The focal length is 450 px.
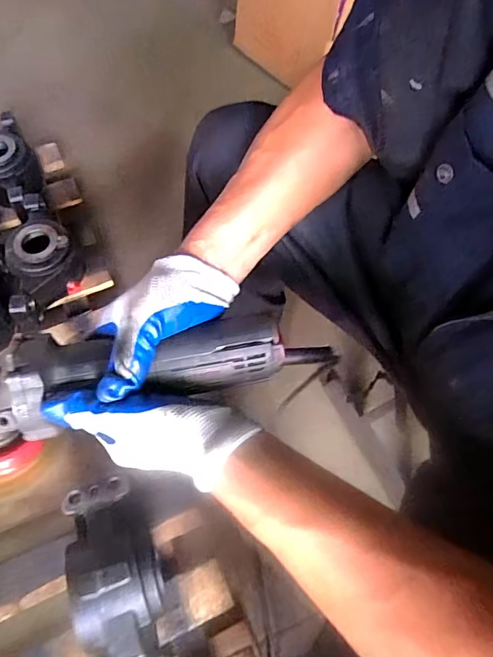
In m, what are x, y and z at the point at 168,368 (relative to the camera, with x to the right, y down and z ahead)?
(-0.062, 0.030, 0.350)

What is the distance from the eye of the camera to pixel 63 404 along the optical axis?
1.040 feet

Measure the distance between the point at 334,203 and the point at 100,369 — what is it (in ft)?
0.893

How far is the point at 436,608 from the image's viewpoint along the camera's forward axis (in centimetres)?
24.8

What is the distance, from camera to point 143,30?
144.8 centimetres

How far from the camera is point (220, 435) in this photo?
313 millimetres

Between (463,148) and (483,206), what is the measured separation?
0.037m

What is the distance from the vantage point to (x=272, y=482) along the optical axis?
0.972ft

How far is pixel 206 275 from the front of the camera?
369mm

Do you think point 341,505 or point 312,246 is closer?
point 341,505

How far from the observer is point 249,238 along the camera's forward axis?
0.383 m

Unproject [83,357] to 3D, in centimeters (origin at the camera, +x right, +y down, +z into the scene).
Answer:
(-13.0, 2.3, 35.1)

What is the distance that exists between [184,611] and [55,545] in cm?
18.9

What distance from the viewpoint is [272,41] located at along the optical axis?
1.117 meters

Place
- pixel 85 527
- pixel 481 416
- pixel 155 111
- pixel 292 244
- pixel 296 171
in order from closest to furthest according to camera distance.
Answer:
pixel 481 416
pixel 296 171
pixel 292 244
pixel 85 527
pixel 155 111

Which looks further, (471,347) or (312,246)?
(312,246)

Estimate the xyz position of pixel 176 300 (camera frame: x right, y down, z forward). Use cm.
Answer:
(-5.4, -2.2, 34.3)

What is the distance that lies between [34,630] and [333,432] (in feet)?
1.756

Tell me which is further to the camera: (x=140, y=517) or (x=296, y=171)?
(x=140, y=517)

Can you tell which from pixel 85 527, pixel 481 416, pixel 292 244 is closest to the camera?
pixel 481 416

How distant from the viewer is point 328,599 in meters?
0.273

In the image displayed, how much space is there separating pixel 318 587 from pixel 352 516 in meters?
0.044

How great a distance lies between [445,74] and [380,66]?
66 mm
